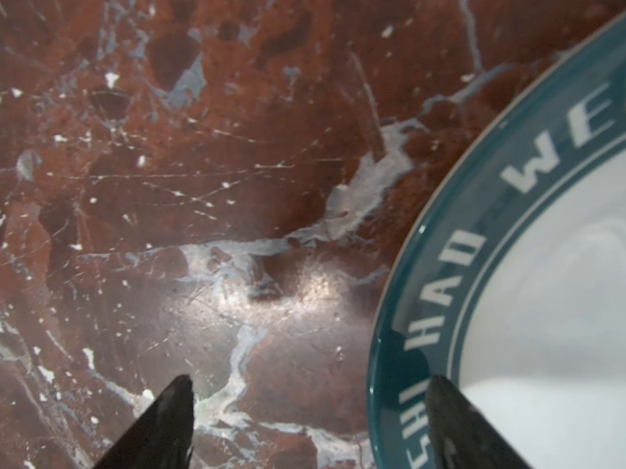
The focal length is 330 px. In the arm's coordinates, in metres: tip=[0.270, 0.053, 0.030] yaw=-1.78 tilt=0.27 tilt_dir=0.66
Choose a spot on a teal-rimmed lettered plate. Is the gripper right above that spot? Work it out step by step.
Teal-rimmed lettered plate: pixel (606, 264)
Where the gripper would land: (315, 338)
Gap right in the image ≈ 0.076 m
Gap up in the image ≈ 0.039 m
Image right, in the arm's axes = (cos(yaw), sin(yaw)) = (cos(-1.78), sin(-1.78)) = (-0.208, -0.978)
Image up, in the arm's axes = (-sin(yaw), cos(yaw)) = (0.978, -0.208)
Move = gap right × image right + gap up × image up = 0.076 × (-0.208, -0.978) + 0.039 × (0.978, -0.208) = (0.022, -0.082) m
New position = tip + move = (0.270, 0.053) + (0.022, -0.082) = (0.292, -0.029) m
Length of the move = √(0.022² + (-0.082)²) = 0.085 m
Lined up (within 0.02 m)? 0.085 ≥ 0.02, so no
